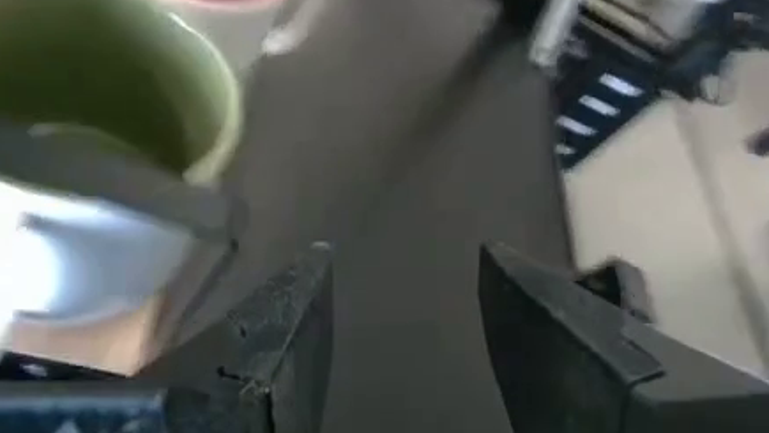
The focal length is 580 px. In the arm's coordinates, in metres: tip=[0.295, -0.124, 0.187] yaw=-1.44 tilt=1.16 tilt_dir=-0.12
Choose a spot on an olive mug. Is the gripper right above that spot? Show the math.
Olive mug: at (69, 108)
Going straight down, the gripper lands: below the picture
Offset right in the picture ≈ -0.080 m
Offset up in the picture ≈ 0.108 m
Picture right, in the arm's axes = (cos(yaw), sin(yaw)) = (cos(-1.44), sin(-1.44)) = (0.130, -0.991)
Picture up, in the arm's axes = (-sin(yaw), cos(yaw)) = (0.991, 0.130)
Move = offset right × picture right + offset up × picture up = -0.080 × (0.130, -0.991) + 0.108 × (0.991, 0.130) = (0.097, 0.093) m
Goal = tip + move = (0.295, -0.124) + (0.097, 0.093) = (0.392, -0.031) m
Length of the move = √(0.097² + 0.093²) = 0.134 m
Lined up (within 0.02 m)? 0.134 ≥ 0.02, so no
